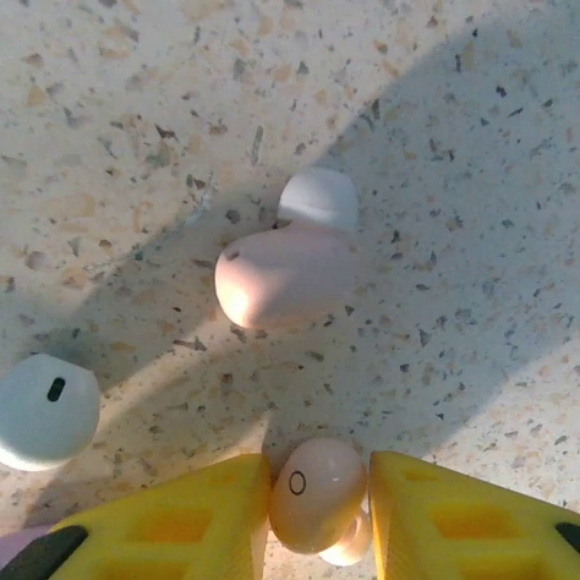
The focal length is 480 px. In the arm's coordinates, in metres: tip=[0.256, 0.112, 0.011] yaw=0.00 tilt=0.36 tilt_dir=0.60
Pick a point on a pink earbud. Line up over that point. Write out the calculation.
Pink earbud: pixel (315, 491)
Where the gripper would land: (317, 476)
Offset right in the picture: about -0.003 m
Offset up in the picture: about 0.003 m
Picture right, in the arm's axes = (cos(yaw), sin(yaw)) = (cos(0.00), sin(0.00)) = (1.000, 0.000)
Picture up, in the arm's axes = (-sin(yaw), cos(yaw)) = (0.000, 1.000)
Move = offset right * picture right + offset up * picture up = -0.003 * (1.000, 0.000) + 0.003 * (0.000, 1.000) = (-0.003, 0.003) m
Target = tip + move = (0.256, 0.112) + (-0.003, 0.003) = (0.253, 0.115) m
Length of the move = sqrt((-0.003)^2 + 0.003^2) = 0.004 m
Lined up already (within 0.02 m)? 0.004 < 0.02, so yes
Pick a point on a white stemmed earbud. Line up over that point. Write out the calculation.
White stemmed earbud: pixel (33, 412)
Where the gripper would land: (317, 476)
Offset right in the picture: about -0.044 m
Offset up in the picture: about 0.025 m
Picture right, in the arm's axes = (cos(yaw), sin(yaw)) = (cos(0.00), sin(0.00)) = (1.000, 0.000)
Picture up, in the arm's axes = (-sin(yaw), cos(yaw)) = (0.000, 1.000)
Move = offset right * picture right + offset up * picture up = -0.044 * (1.000, 0.000) + 0.025 * (0.000, 1.000) = (-0.044, 0.025) m
Target = tip + move = (0.256, 0.112) + (-0.044, 0.025) = (0.212, 0.137) m
Length of the move = sqrt((-0.044)^2 + 0.025^2) = 0.051 m
Lined up already (within 0.02 m)? 0.051 >= 0.02, so no
